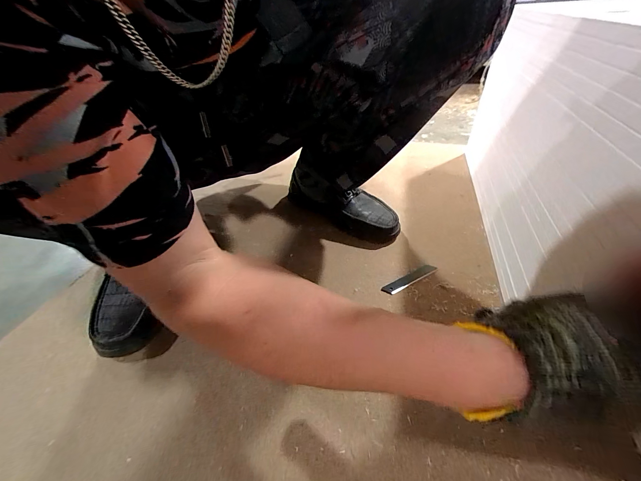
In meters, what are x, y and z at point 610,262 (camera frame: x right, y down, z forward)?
(0.232, 0.017, 0.218)

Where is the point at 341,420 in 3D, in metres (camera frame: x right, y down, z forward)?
(0.022, 0.190, 0.287)

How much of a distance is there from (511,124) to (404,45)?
353 mm

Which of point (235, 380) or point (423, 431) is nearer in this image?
point (423, 431)

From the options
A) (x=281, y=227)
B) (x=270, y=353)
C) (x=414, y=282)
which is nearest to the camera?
(x=270, y=353)

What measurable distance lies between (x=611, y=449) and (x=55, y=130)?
0.493 metres

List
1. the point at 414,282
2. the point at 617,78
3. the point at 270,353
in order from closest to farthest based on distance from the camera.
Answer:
the point at 270,353 < the point at 617,78 < the point at 414,282

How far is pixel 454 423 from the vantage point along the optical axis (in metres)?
0.281

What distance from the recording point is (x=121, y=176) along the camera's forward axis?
5.72 inches

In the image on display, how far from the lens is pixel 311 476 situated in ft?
0.831

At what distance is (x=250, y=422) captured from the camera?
28.8 centimetres

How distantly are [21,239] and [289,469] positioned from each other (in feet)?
2.942

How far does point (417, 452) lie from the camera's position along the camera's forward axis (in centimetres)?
26.4

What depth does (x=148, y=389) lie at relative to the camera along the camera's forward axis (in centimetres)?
31.6

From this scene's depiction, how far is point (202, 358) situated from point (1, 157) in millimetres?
283

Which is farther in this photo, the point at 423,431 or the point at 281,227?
the point at 281,227

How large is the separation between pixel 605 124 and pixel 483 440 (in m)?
0.319

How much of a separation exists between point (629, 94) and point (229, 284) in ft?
1.163

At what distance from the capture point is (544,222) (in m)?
0.321

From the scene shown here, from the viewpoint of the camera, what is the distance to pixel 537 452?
10.25 inches

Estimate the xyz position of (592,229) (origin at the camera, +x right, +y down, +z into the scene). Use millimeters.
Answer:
(243, -10, 243)

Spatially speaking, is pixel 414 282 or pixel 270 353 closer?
pixel 270 353

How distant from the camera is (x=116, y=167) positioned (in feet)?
0.471
